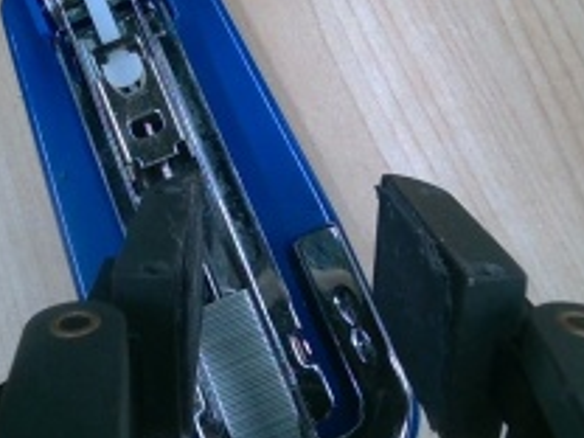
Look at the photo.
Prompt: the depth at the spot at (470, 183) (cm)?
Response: about 14.0cm

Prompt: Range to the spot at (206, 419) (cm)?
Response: about 9.6cm

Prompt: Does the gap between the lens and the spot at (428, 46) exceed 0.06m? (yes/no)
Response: yes

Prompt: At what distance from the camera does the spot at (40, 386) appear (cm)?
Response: about 5.9cm

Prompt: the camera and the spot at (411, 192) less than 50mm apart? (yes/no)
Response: no

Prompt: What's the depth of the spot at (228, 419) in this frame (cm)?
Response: about 9.9cm

